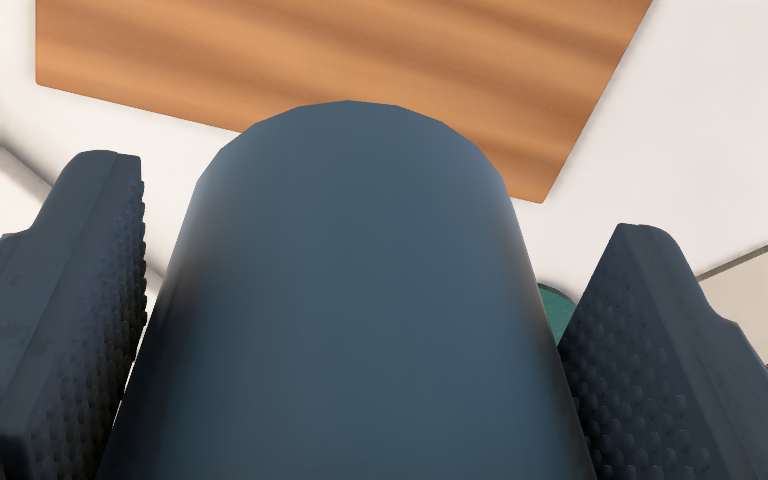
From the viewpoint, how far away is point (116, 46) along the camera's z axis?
1.084ft

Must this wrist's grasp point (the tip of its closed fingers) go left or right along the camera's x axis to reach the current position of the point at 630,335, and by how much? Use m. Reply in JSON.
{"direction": "right", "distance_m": 0.041}

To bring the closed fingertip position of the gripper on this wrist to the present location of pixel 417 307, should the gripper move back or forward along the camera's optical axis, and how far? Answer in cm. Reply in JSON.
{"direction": "back", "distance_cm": 3.0}

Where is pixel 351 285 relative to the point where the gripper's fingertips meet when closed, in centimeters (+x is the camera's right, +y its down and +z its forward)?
(-0.2, 0.0, -2.9)

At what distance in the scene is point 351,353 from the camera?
9.3 centimetres

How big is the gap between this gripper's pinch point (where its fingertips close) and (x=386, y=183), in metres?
0.017

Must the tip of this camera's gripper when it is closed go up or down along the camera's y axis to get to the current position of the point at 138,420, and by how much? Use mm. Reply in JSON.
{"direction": "down", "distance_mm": 18}

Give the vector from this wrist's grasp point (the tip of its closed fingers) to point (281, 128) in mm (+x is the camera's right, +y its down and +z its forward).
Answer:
(-17, -28, 11)

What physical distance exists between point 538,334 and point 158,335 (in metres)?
0.059

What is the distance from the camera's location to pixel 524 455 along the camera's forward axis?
8.9cm

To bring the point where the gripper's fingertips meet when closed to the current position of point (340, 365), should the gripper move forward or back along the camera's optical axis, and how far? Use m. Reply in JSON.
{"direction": "back", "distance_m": 0.040}

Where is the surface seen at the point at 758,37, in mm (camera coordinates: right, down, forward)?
(176, -95, 344)

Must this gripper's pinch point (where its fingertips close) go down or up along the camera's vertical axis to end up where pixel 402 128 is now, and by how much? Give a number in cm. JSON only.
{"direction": "up", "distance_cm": 2.7}

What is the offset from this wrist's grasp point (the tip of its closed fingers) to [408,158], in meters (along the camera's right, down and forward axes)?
(0.007, -0.021, 0.001)

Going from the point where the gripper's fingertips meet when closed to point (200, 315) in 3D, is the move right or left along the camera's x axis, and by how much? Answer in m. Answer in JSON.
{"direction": "left", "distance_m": 0.024}

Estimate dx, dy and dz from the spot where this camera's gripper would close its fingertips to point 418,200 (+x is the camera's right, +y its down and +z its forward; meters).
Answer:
(0.008, -0.013, -0.009)

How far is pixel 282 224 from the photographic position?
0.116 metres

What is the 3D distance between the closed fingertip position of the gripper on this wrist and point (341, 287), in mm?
29

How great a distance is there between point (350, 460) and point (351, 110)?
0.080 m

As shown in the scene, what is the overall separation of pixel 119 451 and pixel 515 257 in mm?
72
